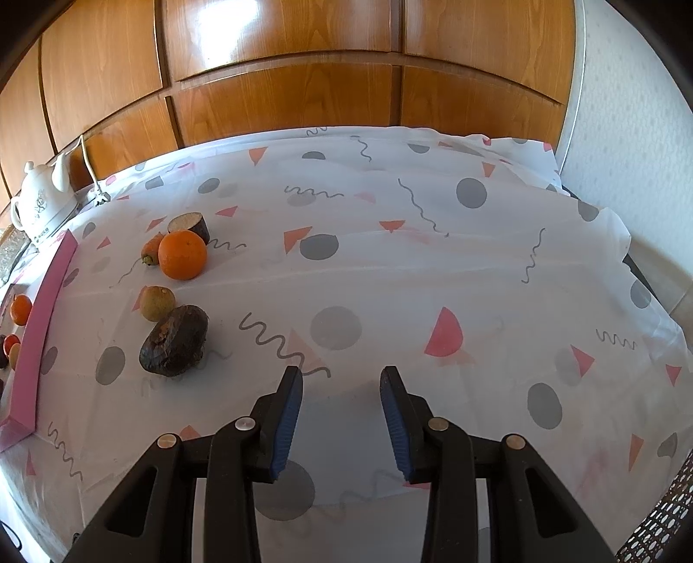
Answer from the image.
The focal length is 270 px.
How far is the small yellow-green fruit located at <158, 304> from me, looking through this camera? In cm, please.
Roughly 15.1 cm.
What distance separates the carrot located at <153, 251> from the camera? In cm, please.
Depth: 19.3 cm.
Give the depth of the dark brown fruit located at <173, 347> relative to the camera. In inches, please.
Maybe 4.6 in.
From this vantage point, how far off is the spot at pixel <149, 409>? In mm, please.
It's roughly 118 mm from the lens.
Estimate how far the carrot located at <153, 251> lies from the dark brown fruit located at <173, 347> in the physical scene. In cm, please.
It comes to 13.1 cm.
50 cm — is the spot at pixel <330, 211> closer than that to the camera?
Yes.
